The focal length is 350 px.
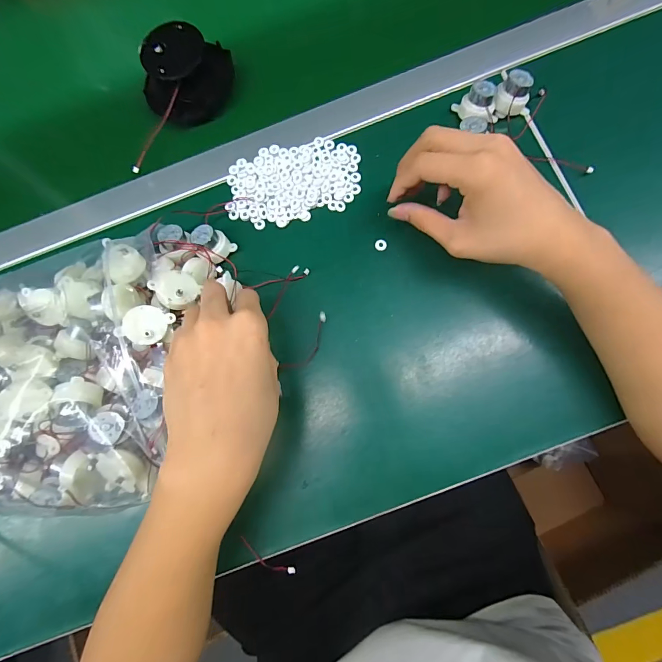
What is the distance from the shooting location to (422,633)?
1.120 feet

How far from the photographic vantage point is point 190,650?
9.92 inches

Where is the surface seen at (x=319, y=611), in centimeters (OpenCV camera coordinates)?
(-1.3, 33.1, 41.2)

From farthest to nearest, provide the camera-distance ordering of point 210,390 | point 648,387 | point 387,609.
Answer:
point 387,609 > point 648,387 > point 210,390

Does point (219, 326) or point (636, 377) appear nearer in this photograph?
point (219, 326)

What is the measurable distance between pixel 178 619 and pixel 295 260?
287mm

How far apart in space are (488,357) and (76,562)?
417 millimetres

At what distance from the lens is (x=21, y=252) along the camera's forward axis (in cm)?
36.6

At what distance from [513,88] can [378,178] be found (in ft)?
0.465

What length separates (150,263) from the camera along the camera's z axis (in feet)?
1.030

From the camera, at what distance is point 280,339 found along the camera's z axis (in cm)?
32.5

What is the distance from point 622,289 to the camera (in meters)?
0.238

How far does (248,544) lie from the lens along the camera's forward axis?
0.964 feet

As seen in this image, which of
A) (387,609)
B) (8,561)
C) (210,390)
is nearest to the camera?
(210,390)

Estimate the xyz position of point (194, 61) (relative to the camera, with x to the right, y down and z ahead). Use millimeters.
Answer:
(-132, -260, 338)

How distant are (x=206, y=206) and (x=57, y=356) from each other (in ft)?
0.615

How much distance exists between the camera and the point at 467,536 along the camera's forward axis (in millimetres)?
436

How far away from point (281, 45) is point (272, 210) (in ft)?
2.303

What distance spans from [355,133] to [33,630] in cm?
53.9

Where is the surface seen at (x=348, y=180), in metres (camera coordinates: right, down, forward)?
(0.017, -0.148, 0.343)

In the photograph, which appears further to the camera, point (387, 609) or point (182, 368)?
point (387, 609)

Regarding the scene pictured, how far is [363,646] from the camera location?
14.44 inches

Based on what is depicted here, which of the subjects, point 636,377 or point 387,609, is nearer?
point 636,377
